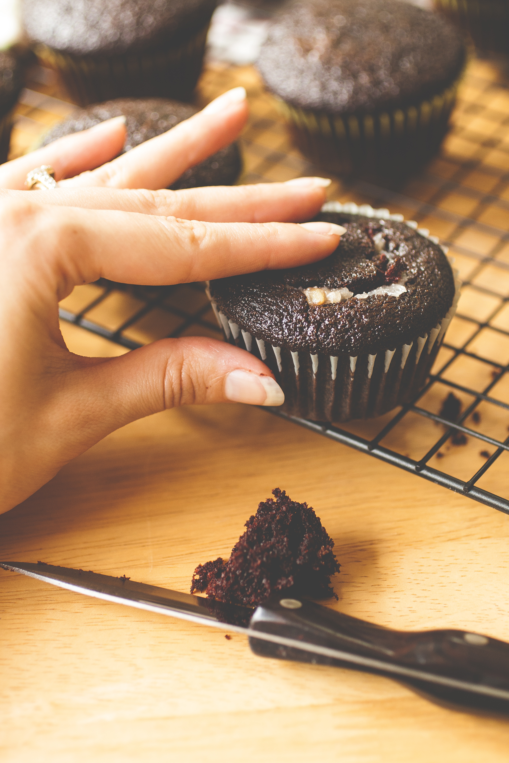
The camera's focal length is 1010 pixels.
In terms of depth, which comes first from the camera: the blurred chocolate cupcake in background near (153, 126) or the chocolate cake crumb near (273, 556)? Tell me briefly.
=> The chocolate cake crumb is nearer.
The spot at pixel (289, 573) closer than the spot at pixel (340, 83)?
=> yes
If you stretched a string from the chocolate cupcake near (346, 316) straight to the blurred chocolate cupcake in background near (153, 126), how long would it be? A rough figure will do. Tell me briefly.
=> Best guess: 12 cm.
Would you say the chocolate cupcake near (346, 316) lies more than 35 cm from where the camera is?
=> no
Is the separation between the fluted cupcake wrapper near (346, 373) and the camera under 47 cm?
=> yes
What distance is there between the chocolate cake crumb near (273, 556) and the fluted cupcake wrapper near (346, 373)? A rough figure will do. Tell me briefly.
=> It comes to 6 cm.
what is distance of the spot at pixel (241, 508) to the camera
A rough figure will do. Tell me briefly.
=> About 29 cm from the camera.
